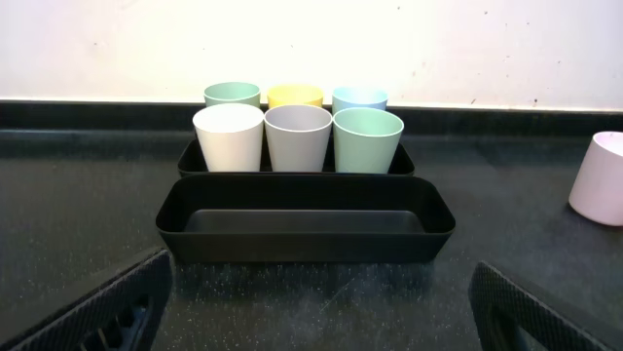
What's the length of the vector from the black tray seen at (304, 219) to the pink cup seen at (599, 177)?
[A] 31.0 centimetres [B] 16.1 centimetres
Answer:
[A] 31.0 centimetres
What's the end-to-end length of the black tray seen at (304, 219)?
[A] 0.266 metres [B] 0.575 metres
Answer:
[A] 0.266 metres
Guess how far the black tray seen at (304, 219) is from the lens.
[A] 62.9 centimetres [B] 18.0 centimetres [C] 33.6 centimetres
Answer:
[C] 33.6 centimetres
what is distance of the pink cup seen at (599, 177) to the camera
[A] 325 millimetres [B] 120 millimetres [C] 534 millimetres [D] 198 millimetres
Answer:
[A] 325 millimetres
